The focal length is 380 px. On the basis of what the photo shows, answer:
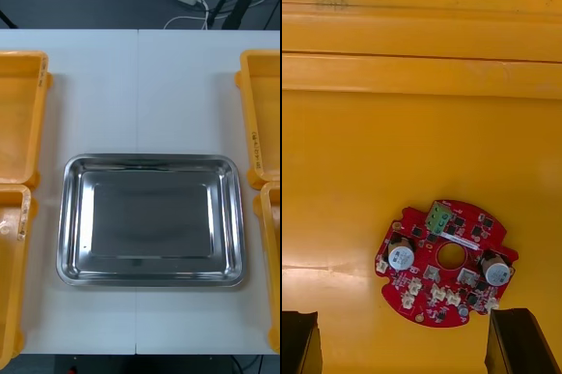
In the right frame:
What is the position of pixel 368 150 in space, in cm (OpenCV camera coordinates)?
(-3.3, -2.3, 23.4)

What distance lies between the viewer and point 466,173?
243 mm

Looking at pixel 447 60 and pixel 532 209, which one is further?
pixel 532 209

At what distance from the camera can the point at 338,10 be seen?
19.7 cm

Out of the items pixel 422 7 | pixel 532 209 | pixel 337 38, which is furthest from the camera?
pixel 532 209

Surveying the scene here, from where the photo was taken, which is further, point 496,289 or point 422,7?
point 496,289

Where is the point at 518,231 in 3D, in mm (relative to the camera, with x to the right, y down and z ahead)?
(65, 29, 263)

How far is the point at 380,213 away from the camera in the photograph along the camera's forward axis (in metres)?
0.253

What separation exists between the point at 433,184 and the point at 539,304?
0.126 m

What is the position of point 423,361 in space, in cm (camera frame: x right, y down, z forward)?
(0.1, 13.5, 31.1)

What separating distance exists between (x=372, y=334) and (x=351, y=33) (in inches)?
9.08

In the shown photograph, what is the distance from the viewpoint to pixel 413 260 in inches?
10.10

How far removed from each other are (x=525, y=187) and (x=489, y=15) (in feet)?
0.360

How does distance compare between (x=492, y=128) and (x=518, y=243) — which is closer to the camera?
(x=492, y=128)

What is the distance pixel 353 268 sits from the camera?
0.272 m

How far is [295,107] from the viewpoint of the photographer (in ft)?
0.723

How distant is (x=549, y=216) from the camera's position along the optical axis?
259 millimetres

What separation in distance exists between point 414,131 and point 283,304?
0.533 ft

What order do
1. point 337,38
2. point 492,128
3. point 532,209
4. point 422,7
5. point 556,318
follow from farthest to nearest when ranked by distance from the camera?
point 556,318 → point 532,209 → point 492,128 → point 422,7 → point 337,38

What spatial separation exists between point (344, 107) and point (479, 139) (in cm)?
8.4

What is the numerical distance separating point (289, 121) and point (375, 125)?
2.05 inches

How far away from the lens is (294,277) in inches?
10.79

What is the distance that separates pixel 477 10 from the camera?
0.661ft
